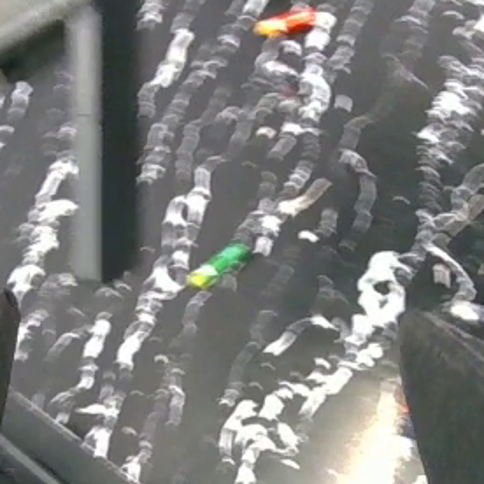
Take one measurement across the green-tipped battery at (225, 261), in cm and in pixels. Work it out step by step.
True span ≈ 4.7 cm
Edges: (190, 285), (247, 247)
Apparent span = √((247 - 190)² + (285 - 247)²) = 69 px
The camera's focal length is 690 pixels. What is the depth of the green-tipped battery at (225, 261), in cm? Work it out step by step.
Depth = focal length · true span / apparent span = 690 · 4.7 / 69 = 47.0 cm
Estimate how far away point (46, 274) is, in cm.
57.0
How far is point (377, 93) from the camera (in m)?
0.452
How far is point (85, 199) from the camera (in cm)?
21.1
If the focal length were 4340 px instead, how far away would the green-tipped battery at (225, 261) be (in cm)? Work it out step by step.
Depth = focal length · true span / apparent span = 4340 · 4.7 / 69 = 295.6 cm
